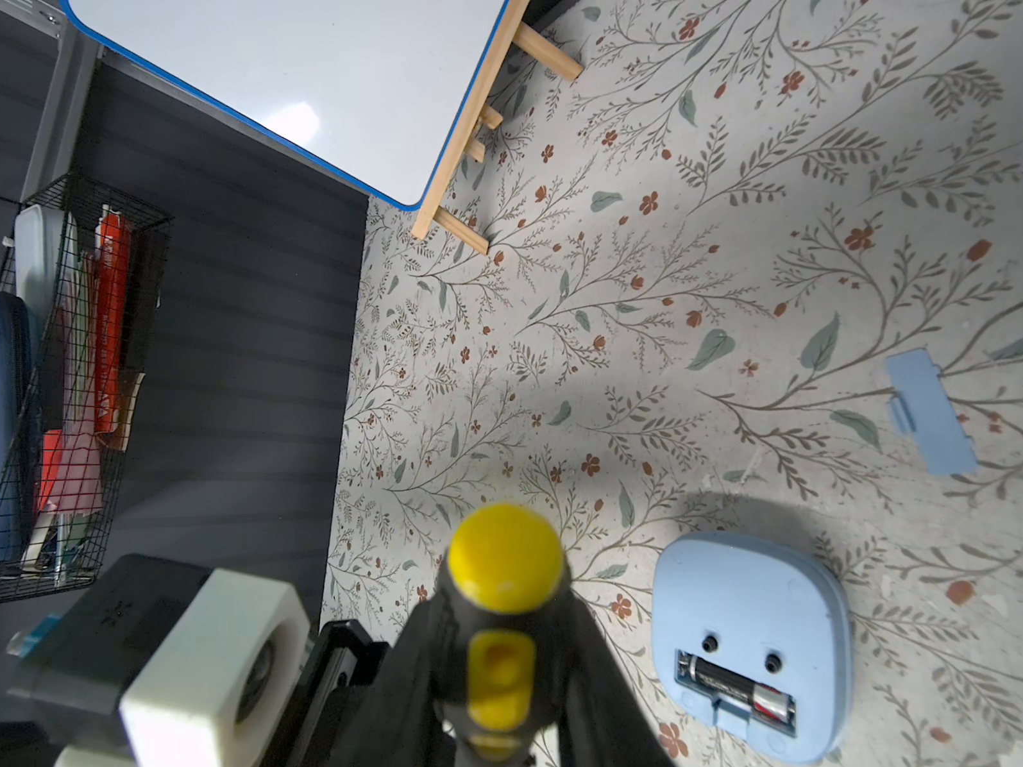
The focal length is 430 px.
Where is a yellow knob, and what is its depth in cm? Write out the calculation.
Position in the image: (505, 554)
Edges: (450, 545), (562, 572)
Size in pixels = √((562 - 450)² + (572 - 545)²) = 115 px
Physical size ≈ 1.9 cm
Distance = focal length × physical size / size in pixels = 430 × 1.9 / 115 = 7.1 cm
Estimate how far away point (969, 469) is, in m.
0.20
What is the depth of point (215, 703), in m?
0.09
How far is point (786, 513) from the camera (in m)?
0.25
